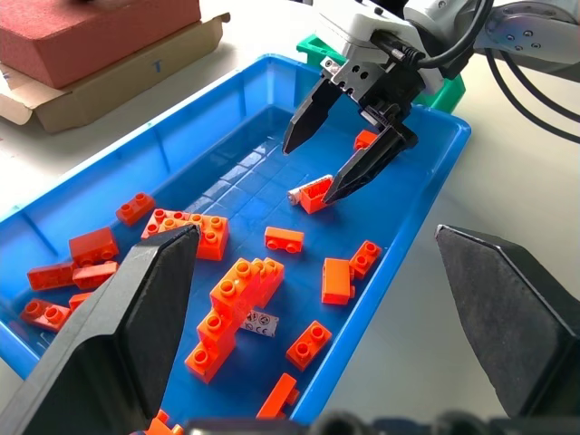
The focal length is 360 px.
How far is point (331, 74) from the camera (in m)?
0.266
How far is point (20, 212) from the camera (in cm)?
22.9
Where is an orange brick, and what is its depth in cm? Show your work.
Position in the image: (319, 197)
Edge pixels: (308, 183), (319, 209)
Span in the image = √((319 - 308)² + (209 - 183)²) = 28 px
True span ≈ 2.4 cm
Distance = focal length × true span / span in the image = 360 × 2.4 / 28 = 30.9 cm
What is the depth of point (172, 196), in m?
0.318
